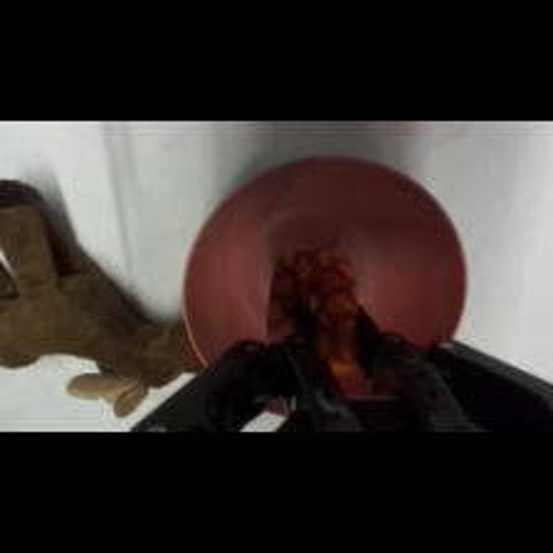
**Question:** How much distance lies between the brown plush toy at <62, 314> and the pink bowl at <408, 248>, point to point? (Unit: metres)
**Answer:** From the brown plush toy at <62, 314> to the pink bowl at <408, 248> it is 0.242 m.

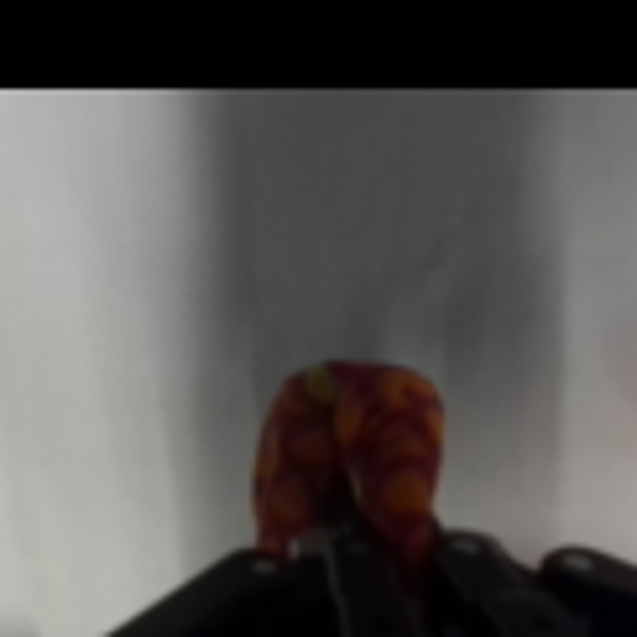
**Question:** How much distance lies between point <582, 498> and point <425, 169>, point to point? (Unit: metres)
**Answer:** From point <582, 498> to point <425, 169> it is 0.130 m.

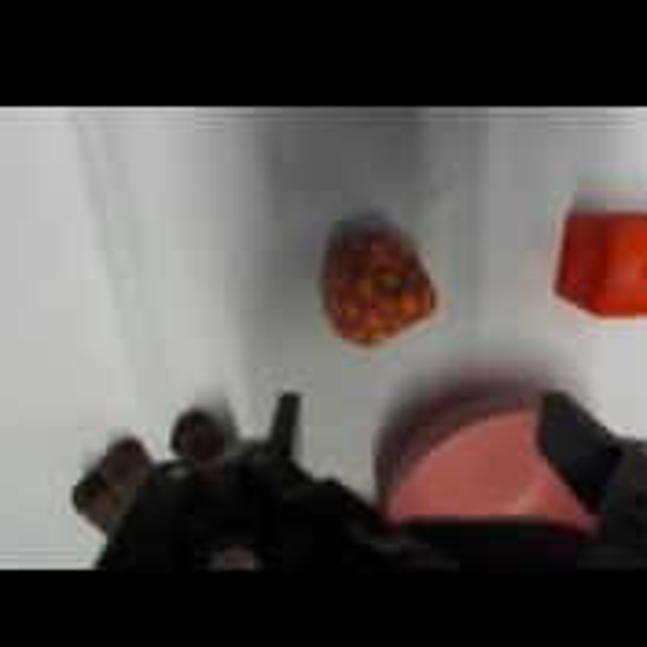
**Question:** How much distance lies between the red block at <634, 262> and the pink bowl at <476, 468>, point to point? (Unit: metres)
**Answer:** From the red block at <634, 262> to the pink bowl at <476, 468> it is 0.188 m.

